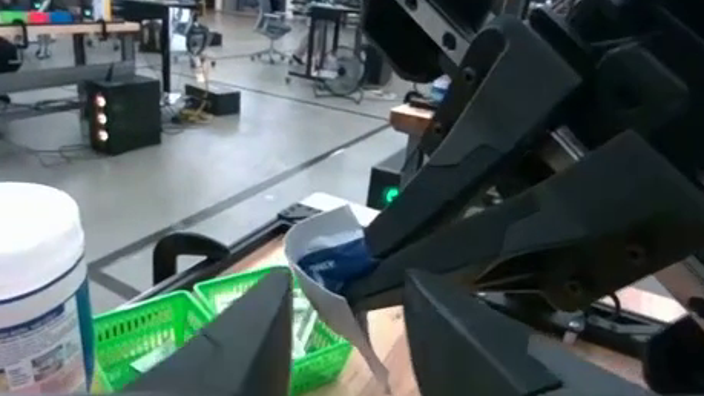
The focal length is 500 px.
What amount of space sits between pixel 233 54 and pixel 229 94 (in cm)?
200.7

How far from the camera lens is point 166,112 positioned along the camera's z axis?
4.32 metres

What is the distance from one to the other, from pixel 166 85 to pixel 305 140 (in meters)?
1.44

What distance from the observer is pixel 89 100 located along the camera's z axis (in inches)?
134.29

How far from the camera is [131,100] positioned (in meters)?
3.50

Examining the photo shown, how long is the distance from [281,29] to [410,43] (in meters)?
6.49

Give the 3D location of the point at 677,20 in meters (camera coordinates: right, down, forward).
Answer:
(0.082, -0.045, 0.134)

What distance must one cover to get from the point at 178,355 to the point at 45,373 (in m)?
0.30

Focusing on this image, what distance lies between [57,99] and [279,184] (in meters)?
2.07

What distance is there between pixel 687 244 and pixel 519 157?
42 millimetres

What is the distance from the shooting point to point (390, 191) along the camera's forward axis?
2242mm

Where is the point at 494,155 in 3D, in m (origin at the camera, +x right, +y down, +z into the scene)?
(0.037, -0.011, 0.134)

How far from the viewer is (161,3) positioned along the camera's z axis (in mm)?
3999

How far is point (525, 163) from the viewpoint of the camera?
0.14 metres

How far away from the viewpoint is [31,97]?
12.257 ft

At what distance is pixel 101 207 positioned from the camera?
2.71 m

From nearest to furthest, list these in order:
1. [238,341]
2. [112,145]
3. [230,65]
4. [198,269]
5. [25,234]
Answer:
1. [238,341]
2. [25,234]
3. [198,269]
4. [112,145]
5. [230,65]

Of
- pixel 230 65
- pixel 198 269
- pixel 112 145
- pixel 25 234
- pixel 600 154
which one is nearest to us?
pixel 600 154

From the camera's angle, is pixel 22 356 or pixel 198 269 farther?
pixel 198 269

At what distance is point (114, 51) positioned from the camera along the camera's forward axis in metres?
4.06

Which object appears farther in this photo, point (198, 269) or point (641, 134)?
point (198, 269)

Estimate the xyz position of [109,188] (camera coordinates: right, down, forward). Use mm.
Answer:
(-1516, -63, 2985)
